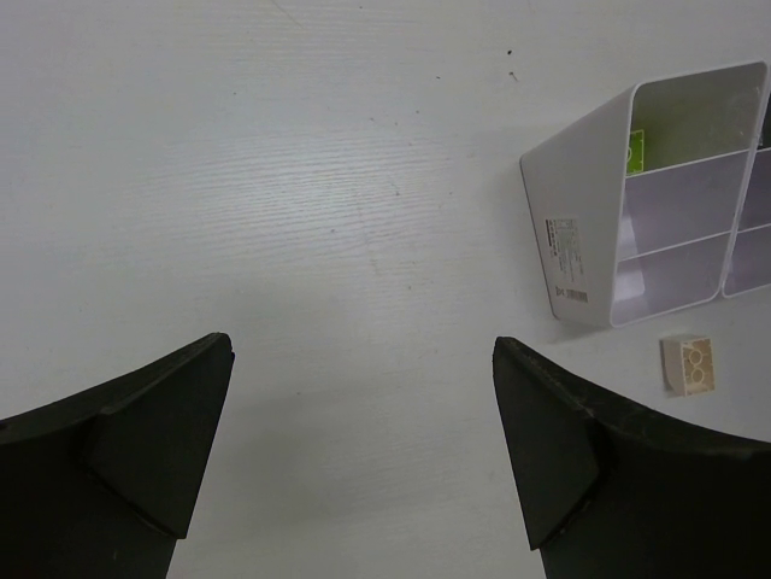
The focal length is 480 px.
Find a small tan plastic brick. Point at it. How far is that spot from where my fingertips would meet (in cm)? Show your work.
Where the fingertips would meet: at (359, 347), depth ≈ 14.9 cm
Small tan plastic brick: at (689, 368), depth ≈ 39.9 cm
Ahead = object depth − fingertip depth = 39.9 − 14.9 = 25.0 cm
Right of the fingertips ≈ 27.3 cm
Down from the fingertips ≈ 4.7 cm
Distance = √(ahead² + right² + down²) = √(25.0² + 27.3² + 4.7²) = 37.3 cm
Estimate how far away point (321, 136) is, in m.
0.357
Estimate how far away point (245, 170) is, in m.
0.346
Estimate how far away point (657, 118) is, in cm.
33.5
